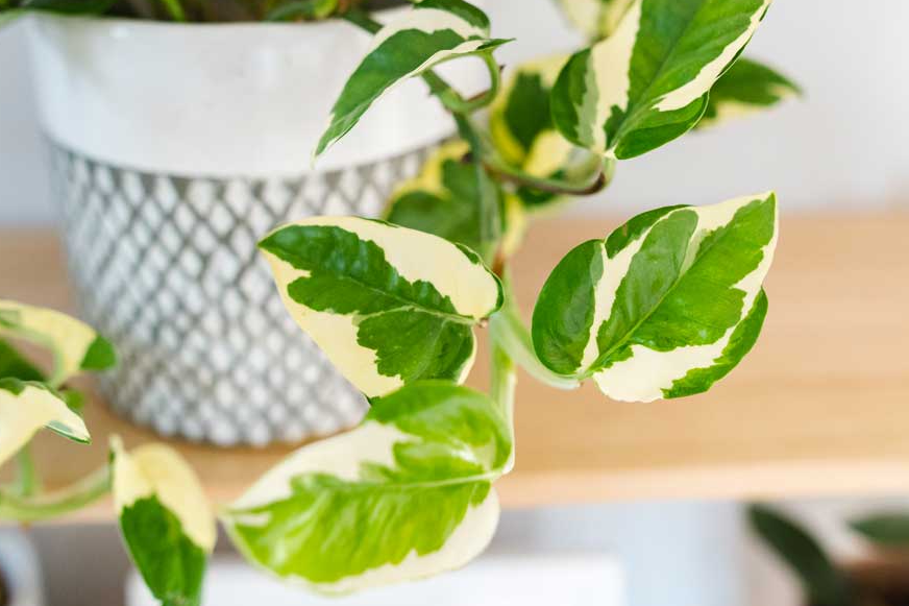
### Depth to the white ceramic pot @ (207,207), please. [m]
roughly 0.461 m

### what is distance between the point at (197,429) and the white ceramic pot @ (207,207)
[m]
roughly 0.088 m

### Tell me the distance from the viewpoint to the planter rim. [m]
roughly 0.443 m

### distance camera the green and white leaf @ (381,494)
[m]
roughly 0.331 m

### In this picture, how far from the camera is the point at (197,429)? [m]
roughly 0.506 m

